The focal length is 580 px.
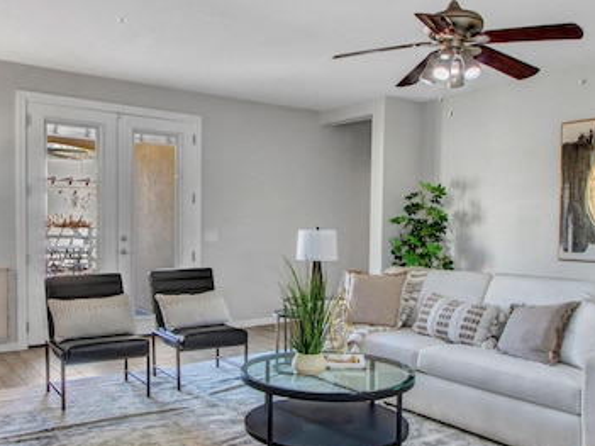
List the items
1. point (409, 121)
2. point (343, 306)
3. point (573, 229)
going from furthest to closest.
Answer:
point (409, 121), point (573, 229), point (343, 306)

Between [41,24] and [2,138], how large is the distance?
1.51 m

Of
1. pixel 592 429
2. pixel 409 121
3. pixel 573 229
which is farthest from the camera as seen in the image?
pixel 409 121

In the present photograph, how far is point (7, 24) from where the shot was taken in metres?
4.36

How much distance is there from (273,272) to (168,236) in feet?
4.93

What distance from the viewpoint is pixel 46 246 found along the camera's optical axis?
220 inches

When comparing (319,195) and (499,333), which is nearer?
(499,333)

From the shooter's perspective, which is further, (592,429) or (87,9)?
(87,9)

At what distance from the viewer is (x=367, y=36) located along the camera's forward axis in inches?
182

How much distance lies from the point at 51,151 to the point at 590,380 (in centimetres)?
502

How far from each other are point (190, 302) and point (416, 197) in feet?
10.9

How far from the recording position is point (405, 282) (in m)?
4.57

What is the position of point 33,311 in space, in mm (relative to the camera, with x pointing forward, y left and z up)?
(5507, 2550, -854)

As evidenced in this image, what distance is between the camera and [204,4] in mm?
3959

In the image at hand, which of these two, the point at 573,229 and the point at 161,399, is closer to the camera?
the point at 161,399

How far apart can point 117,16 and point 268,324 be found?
13.5 ft

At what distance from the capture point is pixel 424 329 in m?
4.12

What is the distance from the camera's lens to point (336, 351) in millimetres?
3487

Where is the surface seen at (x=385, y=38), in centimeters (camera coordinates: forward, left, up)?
(465, -70, 147)

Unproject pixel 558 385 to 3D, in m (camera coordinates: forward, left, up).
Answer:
(3.00, -1.36, -0.85)

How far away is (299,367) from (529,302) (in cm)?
166

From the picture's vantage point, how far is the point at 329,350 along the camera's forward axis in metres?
3.55

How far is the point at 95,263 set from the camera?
5.89 m
